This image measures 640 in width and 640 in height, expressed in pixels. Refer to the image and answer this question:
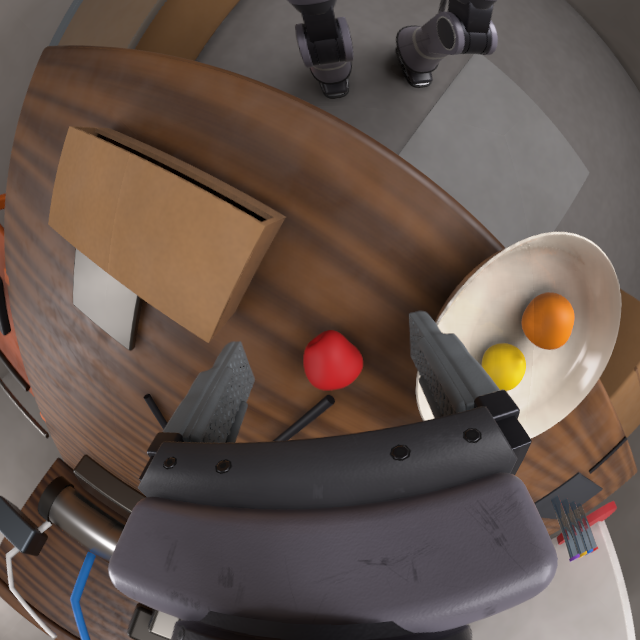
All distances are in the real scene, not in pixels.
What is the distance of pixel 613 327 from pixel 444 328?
0.606 feet

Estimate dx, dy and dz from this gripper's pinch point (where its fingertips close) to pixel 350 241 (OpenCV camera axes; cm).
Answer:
(2.0, -7.7, 5.3)

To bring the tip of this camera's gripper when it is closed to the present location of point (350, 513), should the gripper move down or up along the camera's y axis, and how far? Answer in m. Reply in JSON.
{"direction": "down", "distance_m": 0.021}

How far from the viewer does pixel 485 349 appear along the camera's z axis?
8.89 inches

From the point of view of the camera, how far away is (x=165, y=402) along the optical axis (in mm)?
328

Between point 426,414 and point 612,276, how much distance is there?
0.208m

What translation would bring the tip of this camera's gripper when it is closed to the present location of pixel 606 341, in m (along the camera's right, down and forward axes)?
(0.278, 0.005, 0.008)

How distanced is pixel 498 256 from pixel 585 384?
204 millimetres

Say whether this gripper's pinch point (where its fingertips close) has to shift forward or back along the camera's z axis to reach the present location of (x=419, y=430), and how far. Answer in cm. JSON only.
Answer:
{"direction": "back", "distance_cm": 9.4}

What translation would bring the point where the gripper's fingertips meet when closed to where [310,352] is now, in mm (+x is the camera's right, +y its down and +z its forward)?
(-12, 10, 64)

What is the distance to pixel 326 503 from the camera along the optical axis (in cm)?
4.7

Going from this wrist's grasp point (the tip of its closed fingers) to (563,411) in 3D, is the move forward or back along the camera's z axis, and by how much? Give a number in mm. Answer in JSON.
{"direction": "forward", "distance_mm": 46}

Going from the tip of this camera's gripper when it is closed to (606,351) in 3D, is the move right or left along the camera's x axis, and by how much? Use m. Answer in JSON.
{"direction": "right", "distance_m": 0.281}

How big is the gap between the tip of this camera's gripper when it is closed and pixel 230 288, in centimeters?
7.7

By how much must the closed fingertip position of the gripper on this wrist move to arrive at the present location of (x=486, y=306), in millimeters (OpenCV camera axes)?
(141, -28, 54)

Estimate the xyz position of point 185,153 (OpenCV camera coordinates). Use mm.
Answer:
(-114, -141, 182)

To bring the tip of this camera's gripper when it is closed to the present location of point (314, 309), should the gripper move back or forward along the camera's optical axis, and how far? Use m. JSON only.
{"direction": "forward", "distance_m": 0.083}

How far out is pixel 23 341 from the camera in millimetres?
353

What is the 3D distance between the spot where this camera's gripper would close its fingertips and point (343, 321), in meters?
0.088

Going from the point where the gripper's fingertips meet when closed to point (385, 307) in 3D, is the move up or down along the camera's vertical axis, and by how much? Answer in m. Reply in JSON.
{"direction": "up", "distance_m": 0.027}
